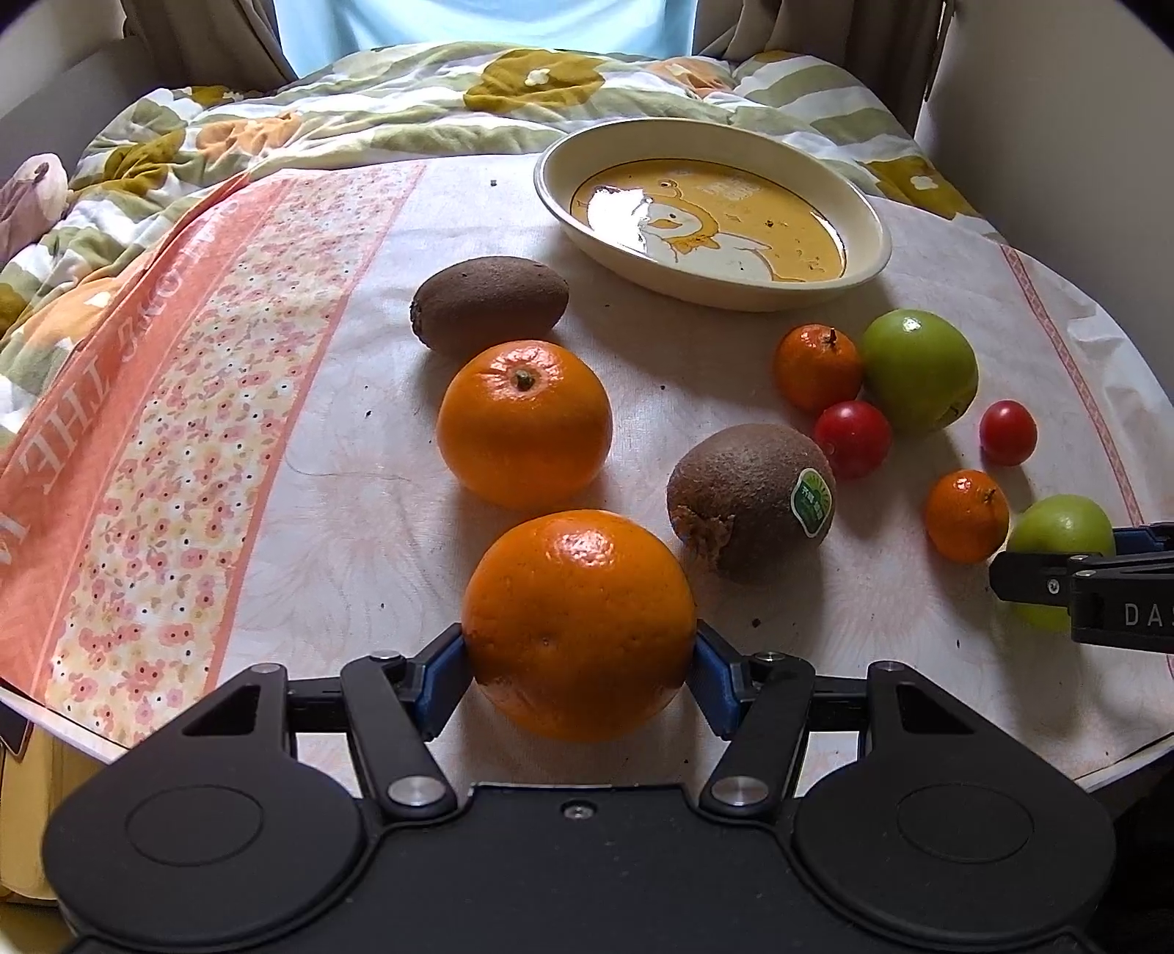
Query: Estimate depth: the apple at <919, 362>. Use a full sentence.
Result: The camera is separated from the apple at <919, 362> by 0.182 metres.
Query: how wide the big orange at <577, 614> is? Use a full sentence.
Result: A grasp on the big orange at <577, 614> requires a jaw opening of about 0.054 metres.
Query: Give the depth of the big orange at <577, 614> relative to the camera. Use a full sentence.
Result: The big orange at <577, 614> is at a depth of 0.116 metres.
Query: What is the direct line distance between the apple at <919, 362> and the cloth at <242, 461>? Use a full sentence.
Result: Measured point to point, the apple at <919, 362> and the cloth at <242, 461> are 0.282 metres apart.
